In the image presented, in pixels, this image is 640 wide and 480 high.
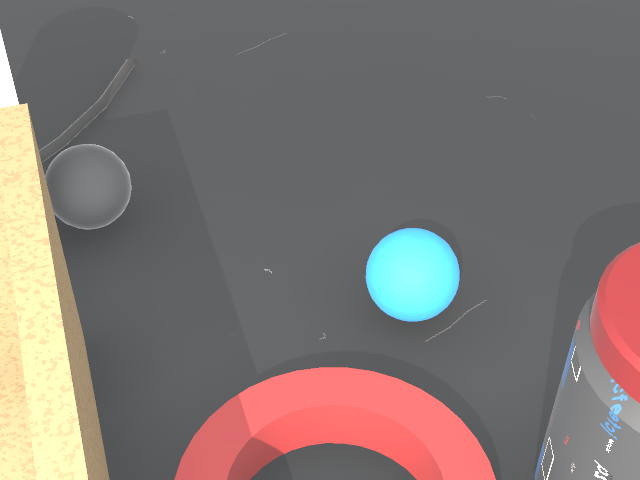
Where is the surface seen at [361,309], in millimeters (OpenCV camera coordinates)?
(18, 30, 425)

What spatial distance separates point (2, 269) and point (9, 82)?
7.9 centimetres

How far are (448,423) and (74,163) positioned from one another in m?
0.205

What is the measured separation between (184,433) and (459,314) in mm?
130

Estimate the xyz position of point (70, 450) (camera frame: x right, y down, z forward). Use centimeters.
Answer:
(-5.9, 5.0, 22.8)

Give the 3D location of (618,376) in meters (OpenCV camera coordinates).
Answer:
(0.085, 0.039, 0.276)

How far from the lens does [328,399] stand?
0.359 m

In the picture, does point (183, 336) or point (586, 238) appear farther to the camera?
point (586, 238)

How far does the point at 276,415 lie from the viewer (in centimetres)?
35.3

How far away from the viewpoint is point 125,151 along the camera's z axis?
505 millimetres

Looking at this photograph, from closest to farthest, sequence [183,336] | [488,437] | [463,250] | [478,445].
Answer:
1. [478,445]
2. [488,437]
3. [183,336]
4. [463,250]

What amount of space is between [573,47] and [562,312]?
0.220m

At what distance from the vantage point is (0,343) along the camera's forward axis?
0.385 m

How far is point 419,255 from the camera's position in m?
0.394

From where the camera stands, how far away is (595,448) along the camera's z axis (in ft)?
0.964

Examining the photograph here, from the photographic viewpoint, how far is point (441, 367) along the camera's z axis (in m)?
0.401

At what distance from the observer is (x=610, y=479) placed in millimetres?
294

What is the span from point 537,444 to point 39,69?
0.356m

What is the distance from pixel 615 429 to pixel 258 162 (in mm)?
265

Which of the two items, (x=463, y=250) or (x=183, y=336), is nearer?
(x=183, y=336)

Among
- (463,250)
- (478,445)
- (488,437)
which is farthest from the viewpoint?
(463,250)

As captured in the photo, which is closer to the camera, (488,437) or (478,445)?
(478,445)

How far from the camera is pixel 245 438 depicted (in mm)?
346
